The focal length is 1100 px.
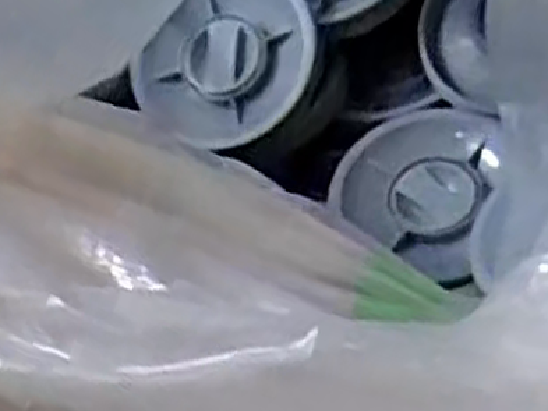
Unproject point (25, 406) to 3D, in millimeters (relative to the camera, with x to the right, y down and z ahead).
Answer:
(-113, 91, 495)

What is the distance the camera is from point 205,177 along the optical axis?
61.4cm

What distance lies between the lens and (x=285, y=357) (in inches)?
17.96

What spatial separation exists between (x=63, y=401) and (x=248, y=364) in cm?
8.9

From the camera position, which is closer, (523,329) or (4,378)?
(4,378)

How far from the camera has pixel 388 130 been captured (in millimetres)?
791

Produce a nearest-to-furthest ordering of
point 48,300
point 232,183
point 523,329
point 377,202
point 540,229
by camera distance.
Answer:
point 48,300, point 523,329, point 232,183, point 540,229, point 377,202

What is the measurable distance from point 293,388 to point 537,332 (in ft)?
0.493

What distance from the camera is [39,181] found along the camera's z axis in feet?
1.932

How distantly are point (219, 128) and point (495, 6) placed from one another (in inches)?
8.59

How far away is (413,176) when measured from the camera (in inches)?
30.03

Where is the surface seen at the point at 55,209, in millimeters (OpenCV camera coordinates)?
(-112, 2, 561)

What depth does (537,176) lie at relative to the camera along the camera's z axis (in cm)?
68.5

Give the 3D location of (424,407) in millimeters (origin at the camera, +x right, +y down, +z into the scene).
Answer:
(65, 87, 475)

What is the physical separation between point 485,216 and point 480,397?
231 mm

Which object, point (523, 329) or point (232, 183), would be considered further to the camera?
point (232, 183)

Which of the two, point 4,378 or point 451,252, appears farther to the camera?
point 451,252

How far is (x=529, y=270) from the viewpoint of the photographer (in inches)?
23.28

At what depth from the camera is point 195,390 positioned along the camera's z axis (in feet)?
1.538

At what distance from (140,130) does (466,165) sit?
247 mm

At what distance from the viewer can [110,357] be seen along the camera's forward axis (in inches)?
18.59

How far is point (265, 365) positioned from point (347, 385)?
0.036 metres

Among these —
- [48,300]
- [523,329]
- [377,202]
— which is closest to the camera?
[48,300]
